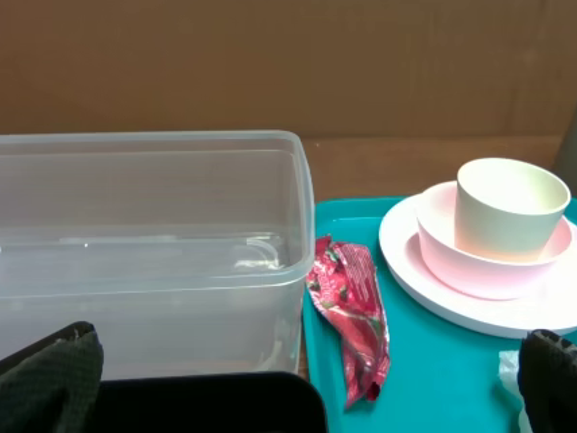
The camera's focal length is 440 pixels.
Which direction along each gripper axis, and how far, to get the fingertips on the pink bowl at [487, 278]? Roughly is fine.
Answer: 124 mm right; 119 mm down; 180 mm forward.
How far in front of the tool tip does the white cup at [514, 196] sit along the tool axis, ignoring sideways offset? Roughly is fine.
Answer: 213 mm.
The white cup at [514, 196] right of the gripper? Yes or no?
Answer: Yes.
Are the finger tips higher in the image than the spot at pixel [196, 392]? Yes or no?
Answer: Yes.
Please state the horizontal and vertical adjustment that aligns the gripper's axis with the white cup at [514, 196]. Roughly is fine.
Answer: 147 mm right; 71 mm down.
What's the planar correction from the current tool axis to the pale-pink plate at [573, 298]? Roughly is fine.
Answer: 190 mm right; 137 mm down.
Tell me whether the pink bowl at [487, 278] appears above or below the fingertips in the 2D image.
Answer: Above.
